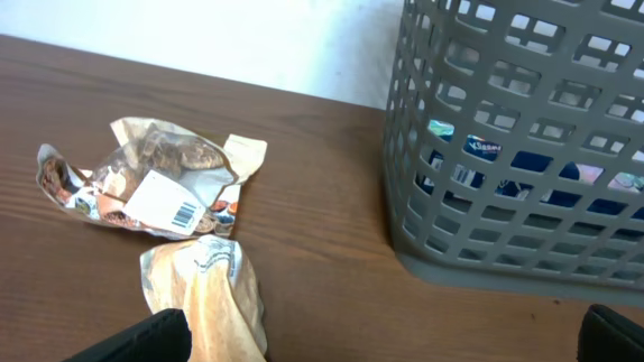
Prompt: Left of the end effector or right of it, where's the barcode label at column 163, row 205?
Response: left

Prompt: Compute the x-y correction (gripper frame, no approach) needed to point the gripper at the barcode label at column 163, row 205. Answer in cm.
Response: 14.8 left; 4.9 down

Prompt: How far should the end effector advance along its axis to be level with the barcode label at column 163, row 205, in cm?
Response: 17.2

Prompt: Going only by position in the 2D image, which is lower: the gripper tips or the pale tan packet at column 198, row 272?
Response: the gripper tips

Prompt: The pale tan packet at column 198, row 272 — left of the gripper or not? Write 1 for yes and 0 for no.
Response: 1

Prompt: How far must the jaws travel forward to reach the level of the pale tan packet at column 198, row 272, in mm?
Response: 105

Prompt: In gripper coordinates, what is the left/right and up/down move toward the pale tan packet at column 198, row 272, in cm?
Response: 9.7 left; 6.1 down

